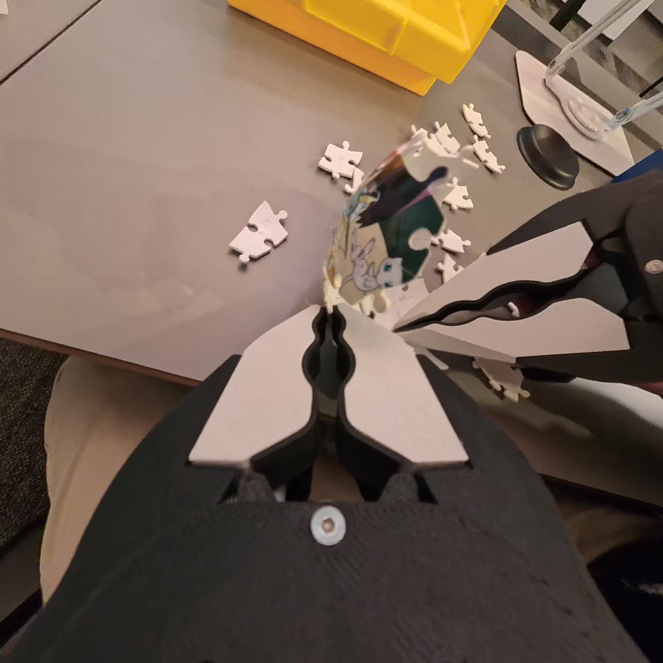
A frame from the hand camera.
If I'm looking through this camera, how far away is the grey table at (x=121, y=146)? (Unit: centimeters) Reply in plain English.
Relative to the camera, the grey table at (x=121, y=146) sits at a depth of 15.8 centimeters.
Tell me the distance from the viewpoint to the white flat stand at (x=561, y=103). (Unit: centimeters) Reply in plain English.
The range from the camera to the white flat stand at (x=561, y=103) is 39.4 centimeters.
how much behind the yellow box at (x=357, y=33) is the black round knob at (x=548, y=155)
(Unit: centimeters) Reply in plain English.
From the viewpoint, the black round knob at (x=548, y=155) is farther than the yellow box at (x=357, y=33) by approximately 9.1 centimeters.
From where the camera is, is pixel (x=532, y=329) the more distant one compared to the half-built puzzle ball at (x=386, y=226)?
yes
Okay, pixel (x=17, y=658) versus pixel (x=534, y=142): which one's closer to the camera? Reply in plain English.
From the camera's viewpoint, the closer of pixel (x=17, y=658) and pixel (x=534, y=142) is pixel (x=17, y=658).
